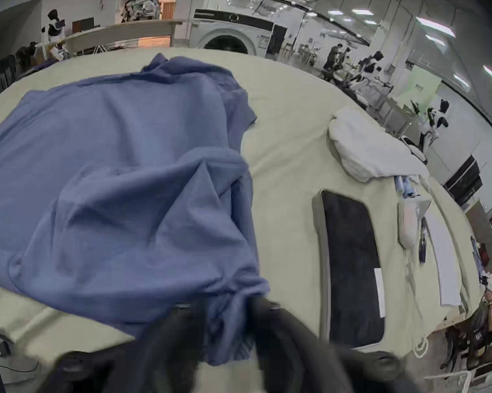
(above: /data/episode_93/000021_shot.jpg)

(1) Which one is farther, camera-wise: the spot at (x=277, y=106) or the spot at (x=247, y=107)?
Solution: spot at (x=277, y=106)
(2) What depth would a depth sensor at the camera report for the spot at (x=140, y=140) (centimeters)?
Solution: 17.1
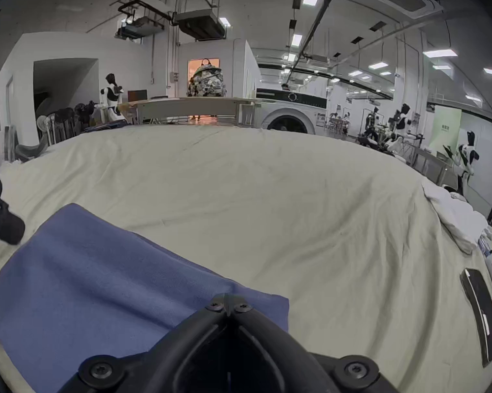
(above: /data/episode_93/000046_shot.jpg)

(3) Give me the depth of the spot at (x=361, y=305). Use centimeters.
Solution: 12.3
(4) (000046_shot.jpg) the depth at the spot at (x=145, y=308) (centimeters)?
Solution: 10.6
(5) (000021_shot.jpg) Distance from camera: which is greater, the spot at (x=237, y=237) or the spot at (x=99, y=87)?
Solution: spot at (x=99, y=87)
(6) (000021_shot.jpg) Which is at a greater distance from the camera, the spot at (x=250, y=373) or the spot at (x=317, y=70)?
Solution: spot at (x=317, y=70)
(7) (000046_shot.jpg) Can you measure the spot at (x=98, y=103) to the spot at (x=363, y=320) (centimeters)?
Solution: 447.2
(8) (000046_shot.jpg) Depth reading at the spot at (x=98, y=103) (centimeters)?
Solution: 266.1
